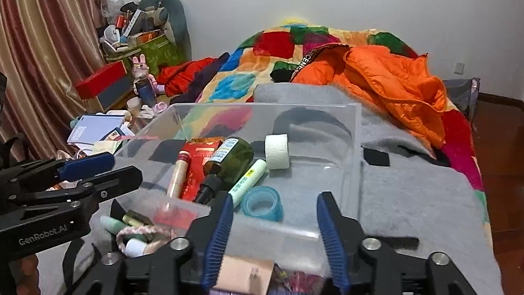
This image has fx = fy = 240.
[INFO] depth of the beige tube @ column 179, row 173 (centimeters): 28
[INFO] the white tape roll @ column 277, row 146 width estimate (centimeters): 3
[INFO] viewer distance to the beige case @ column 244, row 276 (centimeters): 15
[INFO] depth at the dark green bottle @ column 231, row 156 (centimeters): 26
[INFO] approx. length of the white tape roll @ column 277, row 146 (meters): 0.04
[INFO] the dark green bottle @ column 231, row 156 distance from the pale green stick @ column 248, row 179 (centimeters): 3
